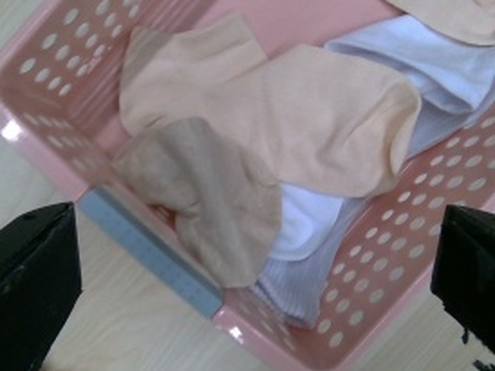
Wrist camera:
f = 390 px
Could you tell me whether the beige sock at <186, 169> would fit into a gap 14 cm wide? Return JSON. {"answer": true}
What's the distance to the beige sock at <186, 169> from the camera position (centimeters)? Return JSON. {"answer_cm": 19.4}
